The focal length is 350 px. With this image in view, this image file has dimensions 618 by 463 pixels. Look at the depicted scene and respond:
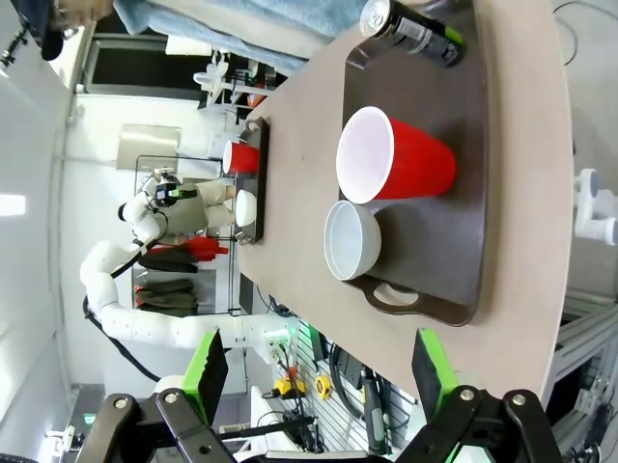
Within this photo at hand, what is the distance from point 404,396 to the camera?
0.649 meters

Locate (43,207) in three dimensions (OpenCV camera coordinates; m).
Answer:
(-3.162, -0.371, 3.305)

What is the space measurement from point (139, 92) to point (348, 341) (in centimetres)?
481.5

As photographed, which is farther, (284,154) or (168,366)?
(168,366)

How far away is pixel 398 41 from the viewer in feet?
1.057

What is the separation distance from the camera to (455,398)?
9.0cm

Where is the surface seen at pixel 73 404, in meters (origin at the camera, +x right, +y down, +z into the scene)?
(-3.380, 2.374, 3.799)

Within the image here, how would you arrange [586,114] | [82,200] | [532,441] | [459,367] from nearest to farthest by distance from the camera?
[532,441]
[459,367]
[586,114]
[82,200]

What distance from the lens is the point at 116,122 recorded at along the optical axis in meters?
4.020

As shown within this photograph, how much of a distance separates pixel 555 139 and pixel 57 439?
4523 mm

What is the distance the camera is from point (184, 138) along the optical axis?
171.93 inches

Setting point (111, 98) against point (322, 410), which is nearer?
point (322, 410)

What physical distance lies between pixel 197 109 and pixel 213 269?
2.210 metres

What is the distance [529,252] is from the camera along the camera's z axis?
0.285 meters

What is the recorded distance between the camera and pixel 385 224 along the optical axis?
0.488m

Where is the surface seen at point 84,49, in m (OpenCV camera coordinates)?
(-3.193, -2.685, 3.702)

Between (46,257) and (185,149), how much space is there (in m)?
2.315

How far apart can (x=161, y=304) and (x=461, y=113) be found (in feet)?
14.861

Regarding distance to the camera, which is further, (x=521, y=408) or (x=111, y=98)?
(x=111, y=98)

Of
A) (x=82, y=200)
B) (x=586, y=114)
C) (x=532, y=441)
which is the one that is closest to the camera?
(x=532, y=441)

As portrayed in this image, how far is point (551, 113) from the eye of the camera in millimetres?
255

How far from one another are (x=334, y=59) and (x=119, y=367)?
4945 millimetres

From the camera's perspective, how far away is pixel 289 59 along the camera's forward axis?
0.811 meters
